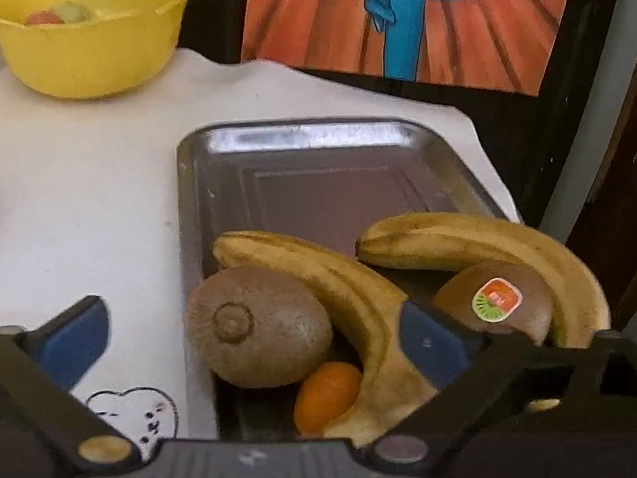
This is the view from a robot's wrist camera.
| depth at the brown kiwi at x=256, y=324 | 17.3 cm. |
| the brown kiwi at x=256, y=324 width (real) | 4.8 cm. |
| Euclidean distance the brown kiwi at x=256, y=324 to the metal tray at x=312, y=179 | 18.9 cm. |
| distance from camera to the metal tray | 35.1 cm. |
